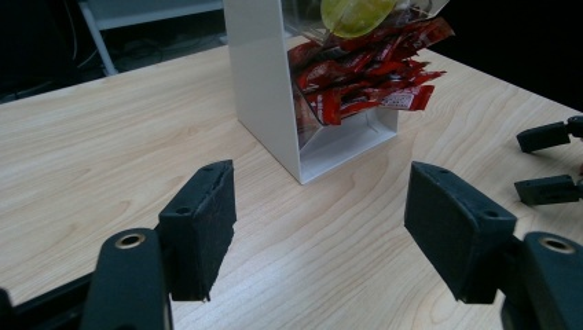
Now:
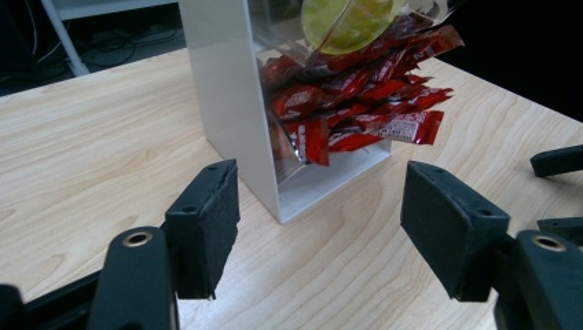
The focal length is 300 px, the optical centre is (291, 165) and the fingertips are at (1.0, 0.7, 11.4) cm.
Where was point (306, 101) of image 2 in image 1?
[324, 73]
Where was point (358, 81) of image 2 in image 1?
[364, 60]
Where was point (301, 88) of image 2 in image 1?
[320, 63]
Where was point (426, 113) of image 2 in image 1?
[421, 87]
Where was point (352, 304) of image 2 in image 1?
[359, 244]
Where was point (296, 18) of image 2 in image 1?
[317, 12]
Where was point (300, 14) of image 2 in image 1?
[319, 7]
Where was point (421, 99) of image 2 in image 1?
[417, 78]
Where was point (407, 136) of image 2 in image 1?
[404, 105]
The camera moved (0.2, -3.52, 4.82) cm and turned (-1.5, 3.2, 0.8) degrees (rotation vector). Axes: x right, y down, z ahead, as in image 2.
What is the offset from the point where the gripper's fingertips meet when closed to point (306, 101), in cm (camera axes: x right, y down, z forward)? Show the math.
Match in image 1: (324, 73)
Lens distortion: small
Without the rotation = (324, 73) rotated by (1.5, -3.2, -0.8) degrees = (306, 64)
Shift in y = 64 - 101 = -37 px
Pixels from centre = 64 - 165 = -101 px
Depth = (focal length · move down - pixels from centre · move ahead) / shift = (300 · (-3.52) - (-101) · 4.82) / (-37) = (-1056 - (-486.82)) / (-37) = -569.18 / (-37) = 15.4 cm
Right of the camera = (x - centre x) · depth / focal length = (306 - 291) · 15.4 / 300 = 0.8 cm
Down from the camera = (y - centre y) · depth / focal length = (101 - 165) · 15.4 / 300 = -3.3 cm
Offset = (right, down, depth) - fingertips = (0.8, -3.3, 15.4) - (1.0, 0.7, 11.4) = (-0.2, -4.0, 4.0) cm
Between the fingers? no
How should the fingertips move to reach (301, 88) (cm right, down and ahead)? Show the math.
Match in image 1: (320, 63)
Lens distortion: small
Without the rotation = (320, 63) rotated by (1.5, -3.2, -0.8) degrees = (302, 54)
Shift in y = 54 - 88 = -34 px
Pixels from centre = 54 - 165 = -111 px
Depth = (focal length · move down - pixels from centre · move ahead) / shift = (300 · (-3.52) - (-111) · 4.82) / (-34) = (-1056 - (-535.02)) / (-34) = -520.98 / (-34) = 15.3 cm
Right of the camera = (x - centre x) · depth / focal length = (301 - 291) · 15.3 / 300 = 0.5 cm
Down from the camera = (y - centre y) · depth / focal length = (88 - 165) · 15.3 / 300 = -3.9 cm
Offset = (right, down, depth) - fingertips = (0.5, -3.9, 15.3) - (1.0, 0.7, 11.4) = (-0.5, -4.6, 3.9) cm
Between the fingers? no
